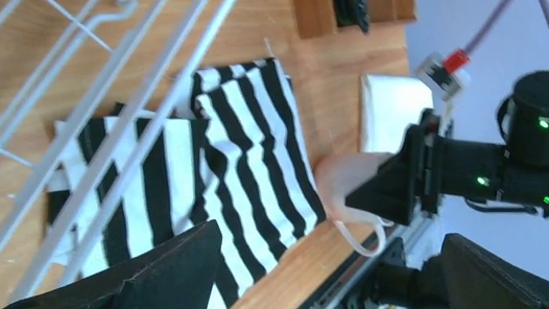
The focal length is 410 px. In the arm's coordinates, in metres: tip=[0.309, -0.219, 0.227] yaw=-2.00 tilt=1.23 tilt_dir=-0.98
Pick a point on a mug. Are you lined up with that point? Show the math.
Mug: at (341, 173)
Where the gripper would land if lowered vertically: (73, 216)
Offset right in the picture: about 0.280 m
Offset up in the picture: about 0.050 m
Picture right, in the arm's axes = (cos(yaw), sin(yaw)) = (cos(-2.00), sin(-2.00)) = (-0.416, -0.909)
Picture up, in the arm's axes = (-sin(yaw), cos(yaw)) = (0.909, -0.416)
Move = offset right * picture right + offset up * picture up = 0.280 * (-0.416, -0.909) + 0.050 * (0.909, -0.416) = (-0.071, -0.275) m
New position = tip + move = (0.309, -0.219) + (-0.071, -0.275) = (0.238, -0.494) m
Distance to move = sqrt((-0.071)^2 + (-0.275)^2) = 0.284 m
Lined up (within 0.02 m)? 0.284 >= 0.02, so no
